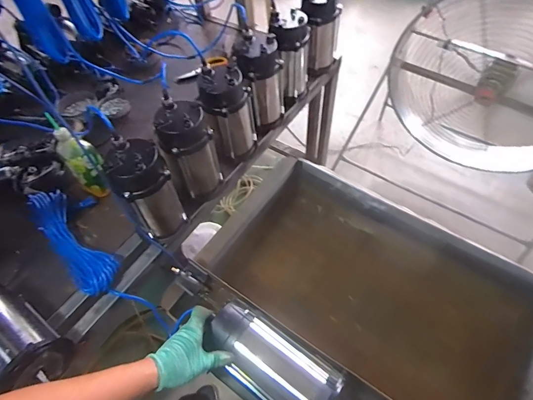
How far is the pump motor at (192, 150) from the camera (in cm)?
85.1
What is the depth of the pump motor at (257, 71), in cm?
98.9
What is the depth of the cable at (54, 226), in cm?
84.6
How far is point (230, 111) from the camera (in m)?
0.86
